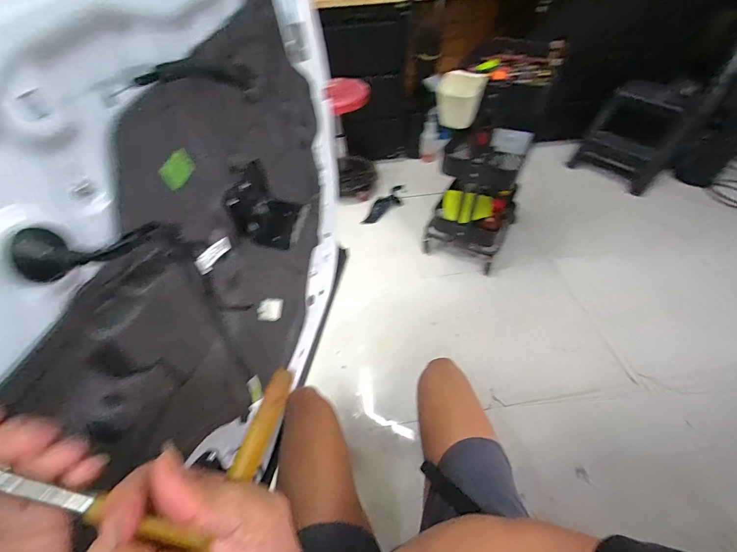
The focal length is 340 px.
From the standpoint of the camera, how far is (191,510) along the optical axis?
16.0cm

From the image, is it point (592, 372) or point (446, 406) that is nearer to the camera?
point (446, 406)

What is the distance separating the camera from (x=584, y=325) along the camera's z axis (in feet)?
4.281

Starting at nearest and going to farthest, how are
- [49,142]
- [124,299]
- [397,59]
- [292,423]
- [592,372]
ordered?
[49,142]
[124,299]
[292,423]
[592,372]
[397,59]

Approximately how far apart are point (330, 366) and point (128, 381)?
968 mm

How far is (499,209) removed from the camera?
1.693m

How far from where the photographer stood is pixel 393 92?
1.999 meters

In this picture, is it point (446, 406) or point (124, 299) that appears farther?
point (446, 406)

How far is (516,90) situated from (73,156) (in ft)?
4.496

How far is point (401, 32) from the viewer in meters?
1.764

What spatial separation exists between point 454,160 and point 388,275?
1.854 ft

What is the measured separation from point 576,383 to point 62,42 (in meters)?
1.575

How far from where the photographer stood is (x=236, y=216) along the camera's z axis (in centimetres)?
48.1

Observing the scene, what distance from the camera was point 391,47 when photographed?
1.831 metres

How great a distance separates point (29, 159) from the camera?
24.8 cm

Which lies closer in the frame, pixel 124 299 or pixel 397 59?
pixel 124 299

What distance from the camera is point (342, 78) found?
1.646 metres

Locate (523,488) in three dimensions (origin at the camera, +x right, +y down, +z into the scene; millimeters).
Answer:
(466, 638, 1024)

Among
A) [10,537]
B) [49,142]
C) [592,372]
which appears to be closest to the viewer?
[10,537]

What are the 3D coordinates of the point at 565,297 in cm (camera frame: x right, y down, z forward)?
(77.5, 8.4, 134.4)

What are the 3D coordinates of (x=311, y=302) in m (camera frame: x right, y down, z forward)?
(-0.134, 0.062, 0.802)

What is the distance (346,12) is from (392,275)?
1445 millimetres

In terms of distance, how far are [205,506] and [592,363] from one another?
1.445 metres
